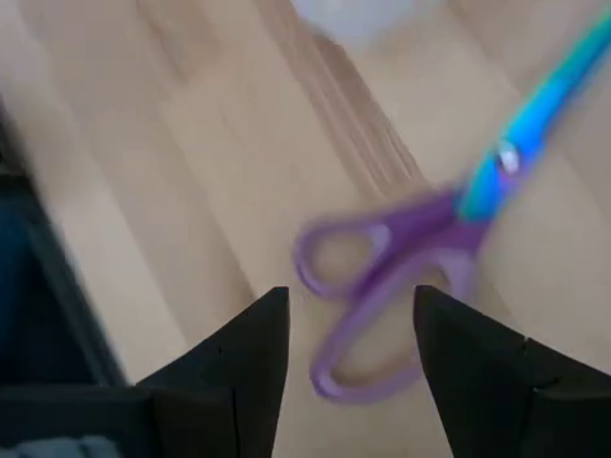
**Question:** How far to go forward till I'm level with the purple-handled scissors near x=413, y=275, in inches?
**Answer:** About 2.4 in

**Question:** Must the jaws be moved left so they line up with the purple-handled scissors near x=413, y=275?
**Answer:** No

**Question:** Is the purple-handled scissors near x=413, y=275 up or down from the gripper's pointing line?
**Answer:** Down

